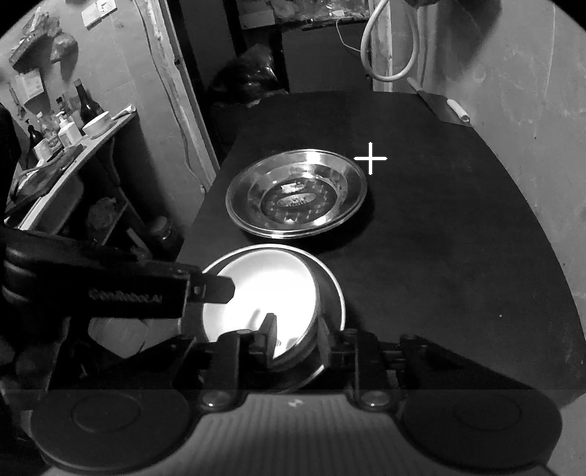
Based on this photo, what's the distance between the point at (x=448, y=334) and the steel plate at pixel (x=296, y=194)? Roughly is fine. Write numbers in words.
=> Twenty-four centimetres.
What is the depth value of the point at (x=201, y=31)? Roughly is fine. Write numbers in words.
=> One hundred thirty centimetres.
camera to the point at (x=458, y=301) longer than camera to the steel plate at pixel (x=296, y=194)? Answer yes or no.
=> No.
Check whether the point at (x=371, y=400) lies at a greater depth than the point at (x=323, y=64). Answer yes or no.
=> No.
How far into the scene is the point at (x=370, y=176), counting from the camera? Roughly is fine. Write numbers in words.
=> Thirty-six centimetres.
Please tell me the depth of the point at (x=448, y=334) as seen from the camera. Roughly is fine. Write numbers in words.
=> Twenty-one centimetres.
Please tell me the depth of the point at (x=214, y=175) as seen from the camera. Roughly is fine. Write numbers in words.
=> One hundred seventeen centimetres.
